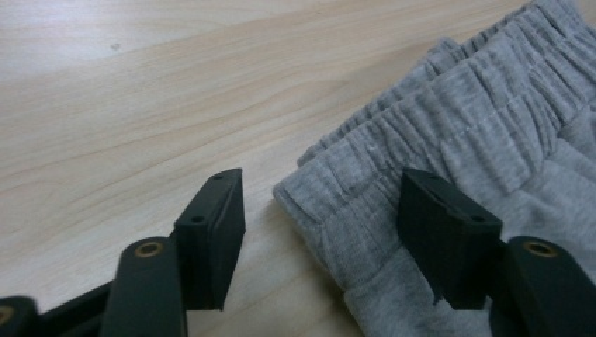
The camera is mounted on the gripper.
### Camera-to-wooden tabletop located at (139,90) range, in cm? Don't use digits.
thirteen centimetres

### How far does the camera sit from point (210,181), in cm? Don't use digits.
nine centimetres

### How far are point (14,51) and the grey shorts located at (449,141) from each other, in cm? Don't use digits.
seventeen centimetres

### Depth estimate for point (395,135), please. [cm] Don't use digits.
ten centimetres

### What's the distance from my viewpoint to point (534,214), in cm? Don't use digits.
ten centimetres

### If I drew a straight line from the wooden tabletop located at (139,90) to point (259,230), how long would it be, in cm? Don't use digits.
eight centimetres

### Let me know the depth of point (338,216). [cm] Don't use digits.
ten centimetres

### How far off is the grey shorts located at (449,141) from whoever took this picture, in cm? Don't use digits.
ten centimetres

